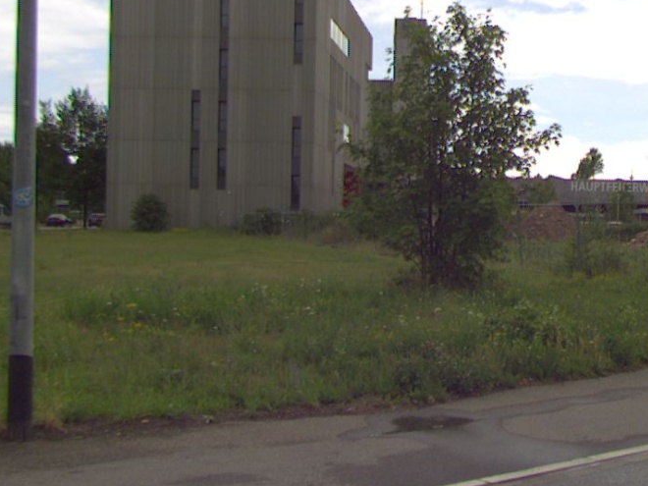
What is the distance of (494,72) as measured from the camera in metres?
18.3

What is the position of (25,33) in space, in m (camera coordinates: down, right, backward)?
(-1.30, -1.89, -6.57)

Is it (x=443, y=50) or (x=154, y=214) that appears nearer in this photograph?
(x=443, y=50)

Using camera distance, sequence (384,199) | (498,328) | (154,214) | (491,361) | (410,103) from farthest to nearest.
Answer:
(154,214) > (410,103) > (384,199) > (498,328) > (491,361)

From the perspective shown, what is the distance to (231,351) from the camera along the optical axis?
9.29 meters

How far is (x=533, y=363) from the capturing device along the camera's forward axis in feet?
31.0

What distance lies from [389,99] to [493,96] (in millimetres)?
2100

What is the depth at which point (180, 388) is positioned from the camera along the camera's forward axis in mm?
8148

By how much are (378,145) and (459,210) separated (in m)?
1.88

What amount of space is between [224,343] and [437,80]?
8.22m

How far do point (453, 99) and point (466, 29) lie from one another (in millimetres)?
1405

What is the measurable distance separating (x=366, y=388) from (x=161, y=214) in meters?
74.4

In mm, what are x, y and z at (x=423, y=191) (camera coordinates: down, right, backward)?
(-923, 1895, -18228)

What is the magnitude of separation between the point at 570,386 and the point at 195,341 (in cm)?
436

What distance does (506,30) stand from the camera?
18.2m

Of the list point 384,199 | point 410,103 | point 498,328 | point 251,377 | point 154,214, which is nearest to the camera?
point 251,377

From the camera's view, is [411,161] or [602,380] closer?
[602,380]

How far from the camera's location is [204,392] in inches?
309

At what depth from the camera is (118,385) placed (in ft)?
25.9

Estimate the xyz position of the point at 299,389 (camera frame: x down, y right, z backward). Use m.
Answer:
(1.15, -0.18, -8.12)

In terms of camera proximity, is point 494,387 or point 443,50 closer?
point 494,387

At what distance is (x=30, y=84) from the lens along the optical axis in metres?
6.60

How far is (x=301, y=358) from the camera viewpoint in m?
9.59
